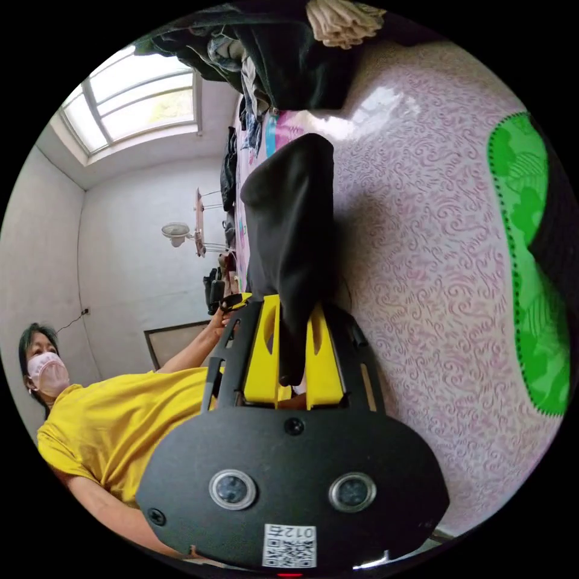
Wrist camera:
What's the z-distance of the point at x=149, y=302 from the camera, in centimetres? The depth is 180.9 cm.
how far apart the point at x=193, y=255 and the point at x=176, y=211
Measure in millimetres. ~725 mm
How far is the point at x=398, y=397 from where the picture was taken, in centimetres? The depth is 9.4 cm.
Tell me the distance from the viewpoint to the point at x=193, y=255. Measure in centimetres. I'd estimate 200.9 cm.
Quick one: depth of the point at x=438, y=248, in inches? 2.5 in from the camera.
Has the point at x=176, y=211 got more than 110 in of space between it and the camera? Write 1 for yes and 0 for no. 0
